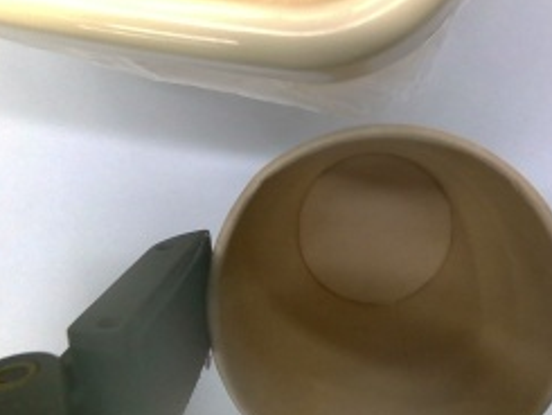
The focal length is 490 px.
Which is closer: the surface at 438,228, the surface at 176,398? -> surface at 176,398
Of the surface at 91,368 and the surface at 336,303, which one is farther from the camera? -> surface at 336,303
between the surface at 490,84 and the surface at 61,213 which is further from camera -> surface at 61,213
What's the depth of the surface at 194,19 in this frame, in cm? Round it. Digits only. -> 8
